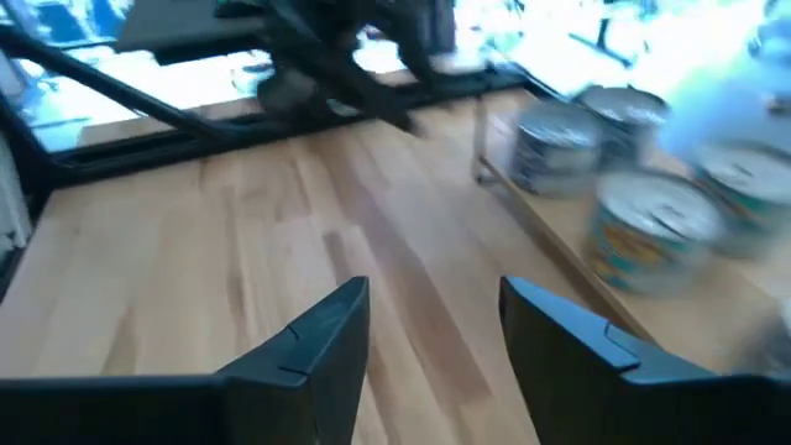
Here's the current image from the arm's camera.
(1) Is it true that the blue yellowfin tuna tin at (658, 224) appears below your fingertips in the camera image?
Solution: No.
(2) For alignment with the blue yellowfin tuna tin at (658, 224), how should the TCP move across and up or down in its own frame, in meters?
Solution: right 0.172 / down 0.046
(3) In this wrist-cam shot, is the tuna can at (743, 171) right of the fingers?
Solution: Yes.
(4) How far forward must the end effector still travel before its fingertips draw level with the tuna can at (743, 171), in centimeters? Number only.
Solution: 22.9
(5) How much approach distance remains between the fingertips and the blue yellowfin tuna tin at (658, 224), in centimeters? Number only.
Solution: 17.4
